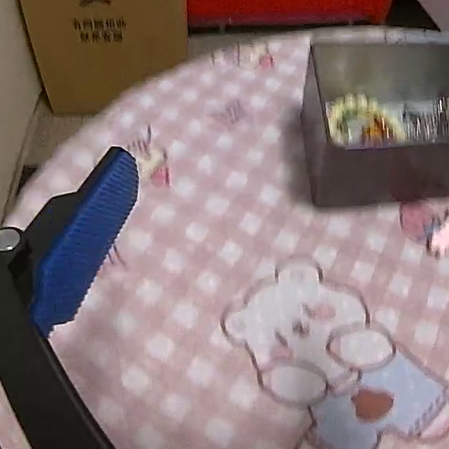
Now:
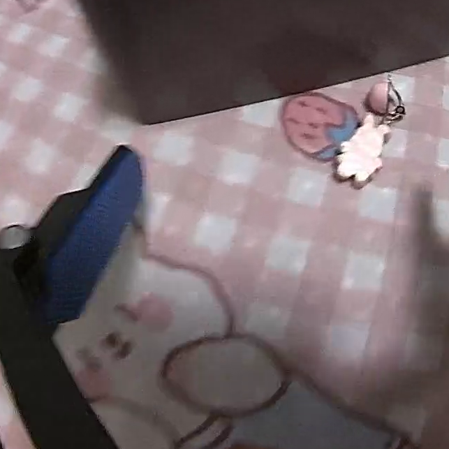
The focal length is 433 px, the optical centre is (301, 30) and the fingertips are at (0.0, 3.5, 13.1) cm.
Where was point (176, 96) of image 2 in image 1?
[341, 197]
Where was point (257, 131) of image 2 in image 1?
[386, 223]
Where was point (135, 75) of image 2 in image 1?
[323, 186]
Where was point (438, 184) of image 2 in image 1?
out of view
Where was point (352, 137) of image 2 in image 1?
[438, 229]
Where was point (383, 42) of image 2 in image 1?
out of view
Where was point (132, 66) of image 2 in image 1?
[323, 182]
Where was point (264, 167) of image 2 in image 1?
[389, 242]
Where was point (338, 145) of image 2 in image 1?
[429, 234]
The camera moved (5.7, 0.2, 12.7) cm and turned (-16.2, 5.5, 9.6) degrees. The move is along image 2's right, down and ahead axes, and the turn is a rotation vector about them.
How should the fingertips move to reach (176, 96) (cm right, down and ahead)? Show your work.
Match in image 1: (341, 197)
Lens distortion: too large to triangulate
Depth by eye ≈ 14.0 cm
Right of the camera ≈ -4.2 cm
Down from the camera ≈ 2.2 cm
From the fingertips = (right, down, depth) − fingertips = (-4.2, 2.2, 14.0) − (0.0, 3.5, 13.1) = (-4.2, -1.3, 0.9) cm
Between the fingers? maybe
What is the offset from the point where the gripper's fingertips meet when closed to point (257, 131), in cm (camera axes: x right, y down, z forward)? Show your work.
Match in image 1: (386, 223)
Lens distortion: too large to triangulate
Depth by eye ≈ 15.0 cm
Right of the camera = (x − centre x) × depth ÷ focal length = (257 − 301) × 15.0 ÷ 433 = -1.5 cm
Down from the camera = (y − centre y) × depth ÷ focal length = (131 − 30) × 15.0 ÷ 433 = 3.5 cm
From the fingertips = (right, down, depth) − fingertips = (-1.5, 3.5, 15.0) − (0.0, 3.5, 13.1) = (-1.5, 0.0, 1.9) cm
Between the fingers? no
